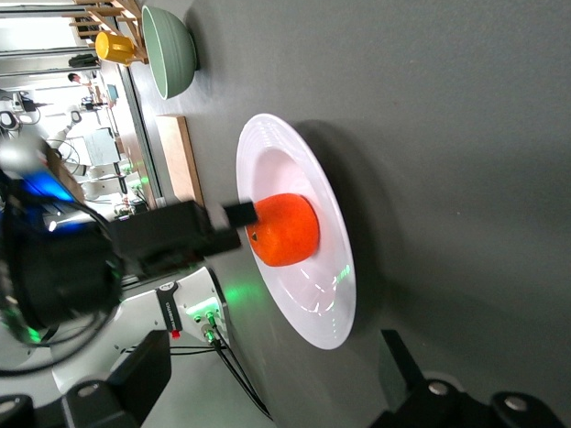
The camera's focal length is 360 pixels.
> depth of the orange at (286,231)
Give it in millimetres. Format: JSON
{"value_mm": 303}
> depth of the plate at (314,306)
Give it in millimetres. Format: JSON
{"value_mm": 330}
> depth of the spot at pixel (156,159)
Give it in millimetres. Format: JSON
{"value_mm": 1352}
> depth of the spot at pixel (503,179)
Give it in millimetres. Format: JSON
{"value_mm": 163}
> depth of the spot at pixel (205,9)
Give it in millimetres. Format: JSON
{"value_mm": 456}
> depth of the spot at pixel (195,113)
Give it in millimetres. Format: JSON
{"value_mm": 639}
